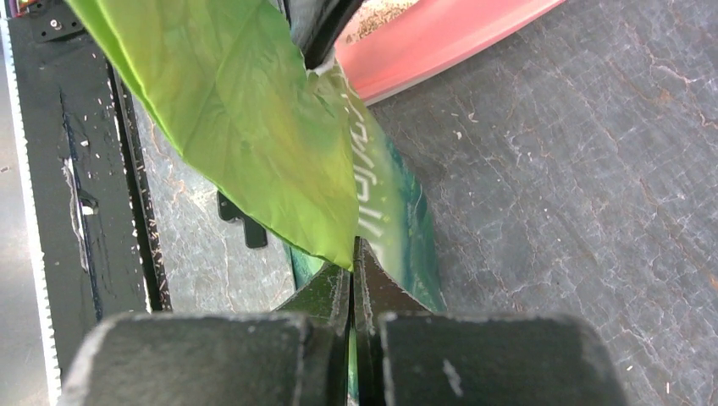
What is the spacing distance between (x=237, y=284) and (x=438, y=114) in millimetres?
285

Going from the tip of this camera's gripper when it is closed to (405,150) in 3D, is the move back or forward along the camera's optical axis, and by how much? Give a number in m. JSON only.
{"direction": "forward", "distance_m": 0.246}

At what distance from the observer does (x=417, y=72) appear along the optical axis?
1.056 ft

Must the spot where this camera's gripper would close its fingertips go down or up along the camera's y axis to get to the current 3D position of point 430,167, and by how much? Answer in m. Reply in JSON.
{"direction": "up", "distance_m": 0.056}

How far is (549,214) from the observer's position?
0.37 meters

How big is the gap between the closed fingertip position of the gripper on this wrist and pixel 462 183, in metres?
0.26

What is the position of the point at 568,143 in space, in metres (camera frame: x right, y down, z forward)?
(0.222, -0.064, 0.381)

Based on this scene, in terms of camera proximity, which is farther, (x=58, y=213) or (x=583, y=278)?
(x=58, y=213)

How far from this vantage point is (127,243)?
41.0 centimetres

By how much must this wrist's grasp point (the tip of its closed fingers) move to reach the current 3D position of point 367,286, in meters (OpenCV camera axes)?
(0.005, 0.004, -0.054)

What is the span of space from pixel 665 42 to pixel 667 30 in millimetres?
14

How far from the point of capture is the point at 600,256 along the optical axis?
362 millimetres

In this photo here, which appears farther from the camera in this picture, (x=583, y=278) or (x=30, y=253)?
(x=30, y=253)

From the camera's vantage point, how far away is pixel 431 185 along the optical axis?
0.39 meters

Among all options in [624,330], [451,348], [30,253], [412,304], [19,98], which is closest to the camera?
[451,348]

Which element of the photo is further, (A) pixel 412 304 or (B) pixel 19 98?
(B) pixel 19 98

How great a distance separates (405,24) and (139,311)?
39.7 cm

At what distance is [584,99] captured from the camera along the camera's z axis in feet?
1.26

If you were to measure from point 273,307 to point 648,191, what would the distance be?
0.40 m

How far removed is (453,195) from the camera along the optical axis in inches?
15.12

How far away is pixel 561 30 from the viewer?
39.8cm

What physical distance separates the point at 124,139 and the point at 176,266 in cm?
17.0

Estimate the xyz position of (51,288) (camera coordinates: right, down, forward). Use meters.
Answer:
(-0.345, 0.096, 0.407)

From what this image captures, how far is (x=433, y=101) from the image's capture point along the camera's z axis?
0.40 m

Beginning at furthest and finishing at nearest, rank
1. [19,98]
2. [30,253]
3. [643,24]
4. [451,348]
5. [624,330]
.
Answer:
[19,98] → [30,253] → [643,24] → [624,330] → [451,348]

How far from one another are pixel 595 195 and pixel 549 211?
0.05 meters

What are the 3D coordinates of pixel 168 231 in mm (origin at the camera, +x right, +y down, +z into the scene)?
(-212, 31, 409)
